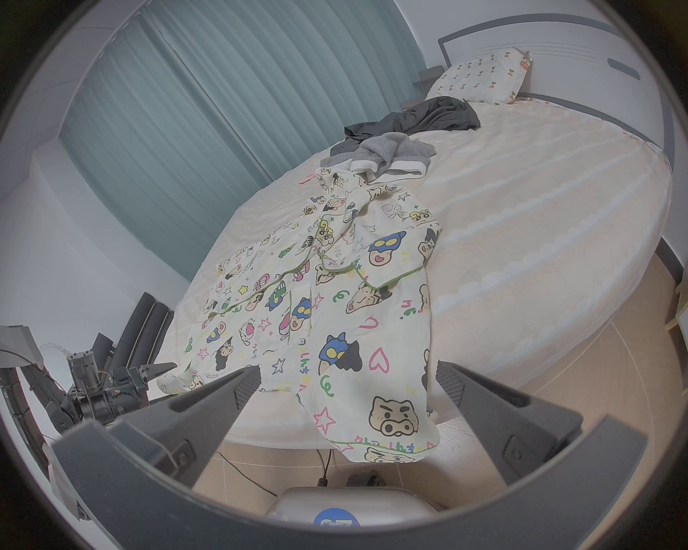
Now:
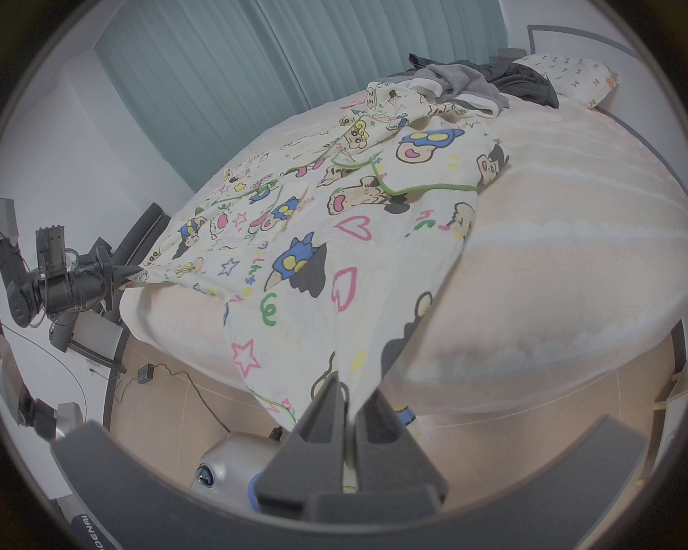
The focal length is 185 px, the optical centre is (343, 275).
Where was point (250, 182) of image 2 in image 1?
[250, 283]
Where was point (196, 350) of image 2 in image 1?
[255, 426]
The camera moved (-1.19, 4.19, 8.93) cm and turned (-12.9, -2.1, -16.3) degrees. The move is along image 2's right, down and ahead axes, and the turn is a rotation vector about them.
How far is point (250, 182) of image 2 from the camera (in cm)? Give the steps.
In image 1: (250, 283)
Lens distortion: too large to triangulate
Depth by eye ≈ 29.9 cm
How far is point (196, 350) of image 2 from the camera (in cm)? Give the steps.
In image 1: (255, 426)
Lens distortion: too large to triangulate
Depth by eye ≈ 14.6 cm
